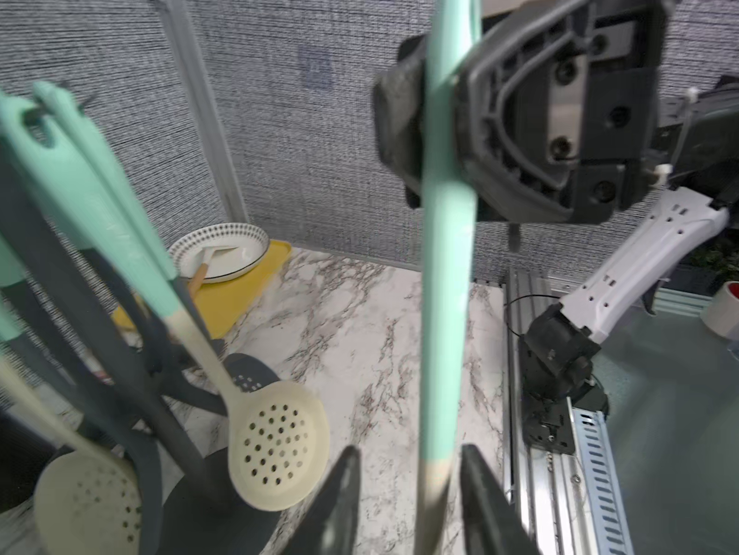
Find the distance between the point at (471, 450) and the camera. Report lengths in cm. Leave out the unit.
7.9
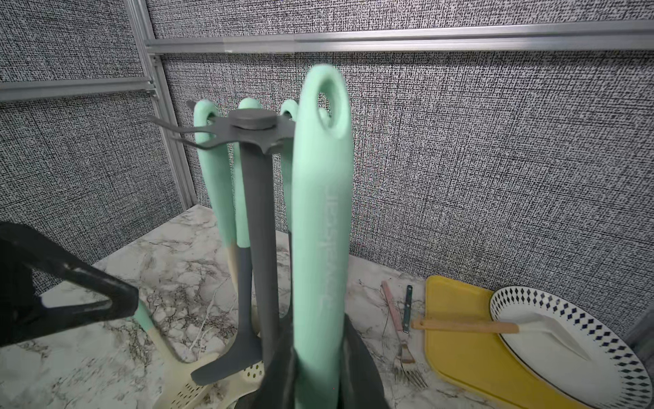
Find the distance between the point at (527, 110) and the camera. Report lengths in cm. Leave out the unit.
38.2
